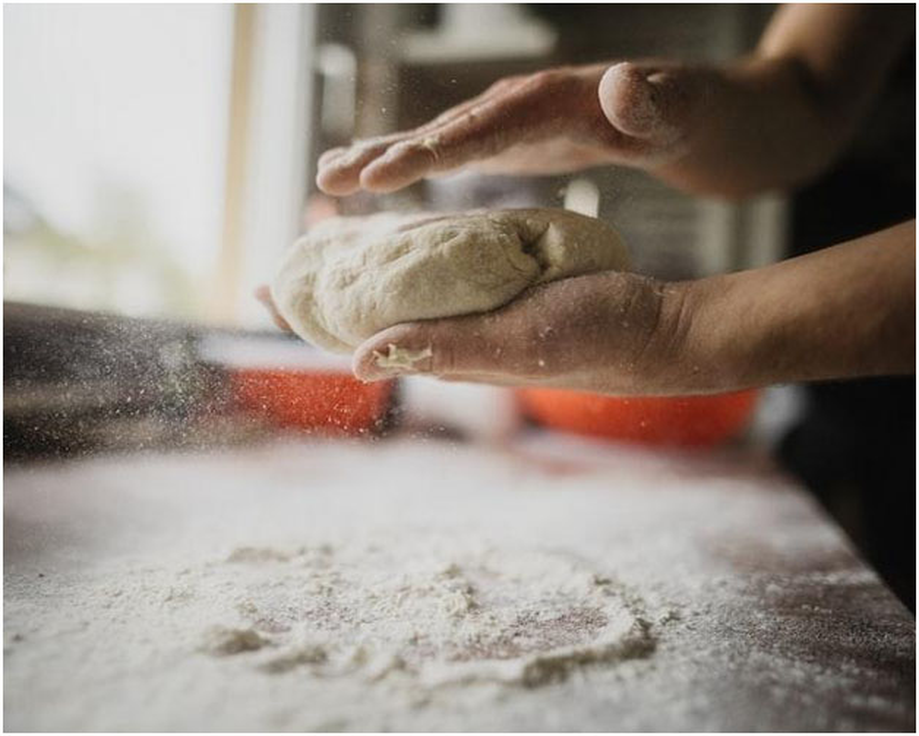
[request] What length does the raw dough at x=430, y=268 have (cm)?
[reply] Approximately 17.8 cm
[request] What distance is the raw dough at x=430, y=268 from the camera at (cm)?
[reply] Approximately 56.6 cm
